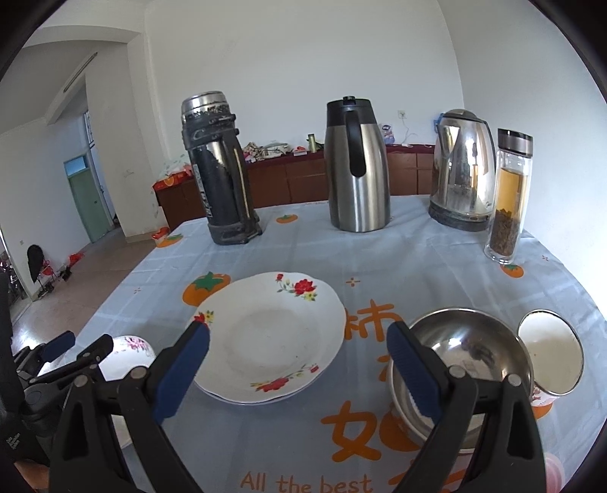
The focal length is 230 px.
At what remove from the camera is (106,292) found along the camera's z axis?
2037mm

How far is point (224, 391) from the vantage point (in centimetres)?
17.1

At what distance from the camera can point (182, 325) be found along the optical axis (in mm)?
294

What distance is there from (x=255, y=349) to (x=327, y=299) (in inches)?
3.84

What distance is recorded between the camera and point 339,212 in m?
0.45

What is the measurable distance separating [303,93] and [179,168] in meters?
1.57

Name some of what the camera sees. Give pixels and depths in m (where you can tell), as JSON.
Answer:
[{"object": "white cup", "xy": [550, 353]}, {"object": "black handle", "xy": [357, 167], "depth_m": 0.342}, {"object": "electric kettle", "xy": [461, 170], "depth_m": 0.354}, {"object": "black flask", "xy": [218, 170], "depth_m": 0.411}, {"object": "pale blue tablecloth", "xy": [304, 250], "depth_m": 0.419}, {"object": "metal bowl", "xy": [402, 412]}]

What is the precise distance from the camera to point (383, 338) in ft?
0.75

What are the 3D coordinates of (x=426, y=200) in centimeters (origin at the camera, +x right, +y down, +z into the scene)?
(34.8, -15.7, 54.1)

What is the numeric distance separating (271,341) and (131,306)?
0.980 feet

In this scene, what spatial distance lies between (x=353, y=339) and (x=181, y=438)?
20.9cm

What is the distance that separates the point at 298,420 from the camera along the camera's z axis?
0.17m

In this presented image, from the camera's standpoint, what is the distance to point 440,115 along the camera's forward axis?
1.76m

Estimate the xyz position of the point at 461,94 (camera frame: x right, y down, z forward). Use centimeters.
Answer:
(179.5, -179.7, 154.5)

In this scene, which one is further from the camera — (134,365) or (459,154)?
(459,154)

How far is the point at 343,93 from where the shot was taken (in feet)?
6.13

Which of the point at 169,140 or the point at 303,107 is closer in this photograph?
the point at 303,107

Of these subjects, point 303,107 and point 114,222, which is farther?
point 114,222
